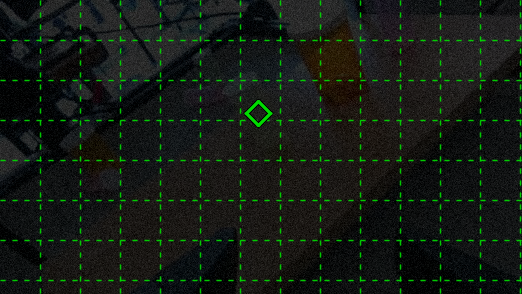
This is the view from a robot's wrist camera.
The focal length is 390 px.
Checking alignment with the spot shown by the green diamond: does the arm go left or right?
left
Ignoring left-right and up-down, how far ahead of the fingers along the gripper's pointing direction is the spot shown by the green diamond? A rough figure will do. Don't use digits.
seventeen centimetres
